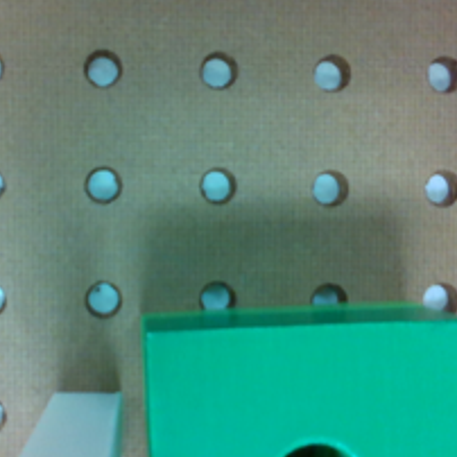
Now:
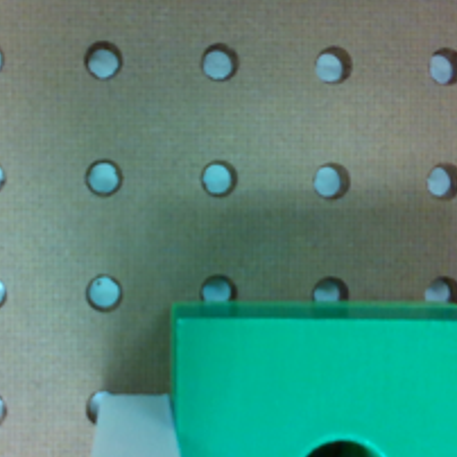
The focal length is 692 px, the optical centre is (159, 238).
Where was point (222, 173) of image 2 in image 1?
[222, 180]
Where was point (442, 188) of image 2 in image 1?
[440, 196]
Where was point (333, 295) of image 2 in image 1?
[332, 301]
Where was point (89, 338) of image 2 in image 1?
[88, 344]
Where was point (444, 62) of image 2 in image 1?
[442, 70]
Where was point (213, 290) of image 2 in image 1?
[212, 297]
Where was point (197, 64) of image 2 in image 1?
[197, 72]
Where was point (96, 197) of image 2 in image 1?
[95, 205]
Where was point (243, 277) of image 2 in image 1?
[241, 283]
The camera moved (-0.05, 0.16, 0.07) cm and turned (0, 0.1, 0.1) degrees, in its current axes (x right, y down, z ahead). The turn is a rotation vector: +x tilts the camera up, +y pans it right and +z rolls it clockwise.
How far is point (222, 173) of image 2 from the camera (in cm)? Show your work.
Match in image 1: (222, 180)
Lens distortion: small
Corrected for the turn = (222, 180) rotated by (0, -0.1, -0.1) degrees = (221, 180)
Shift in y = 180 - 173 = 7 px, too small to triangulate
Depth by eye ≈ 15.4 cm
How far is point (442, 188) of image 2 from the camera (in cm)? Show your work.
Match in image 1: (440, 196)
Lens distortion: small
Corrected for the turn = (440, 196) rotated by (0, -0.1, -0.1) degrees = (439, 196)
Shift in y = 196 - 188 = 8 px, too small to triangulate
Depth by eye ≈ 15.7 cm
